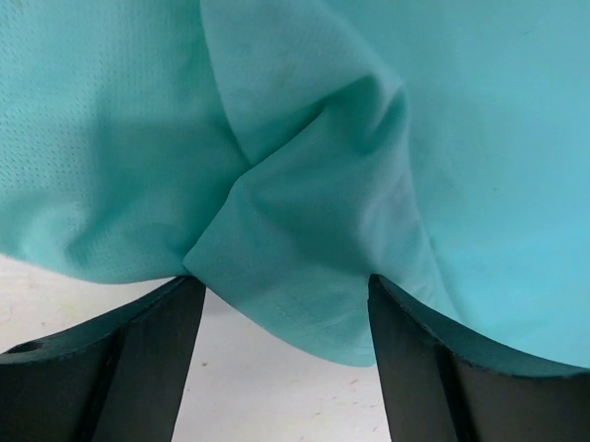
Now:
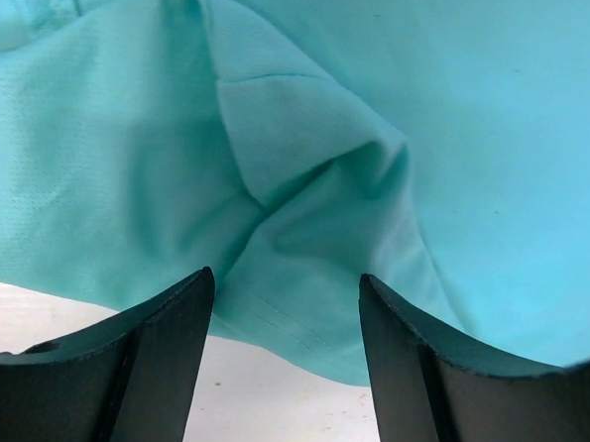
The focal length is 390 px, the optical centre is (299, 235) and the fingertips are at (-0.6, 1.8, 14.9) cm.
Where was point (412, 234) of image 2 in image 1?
[406, 200]
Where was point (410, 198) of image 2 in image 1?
[405, 155]
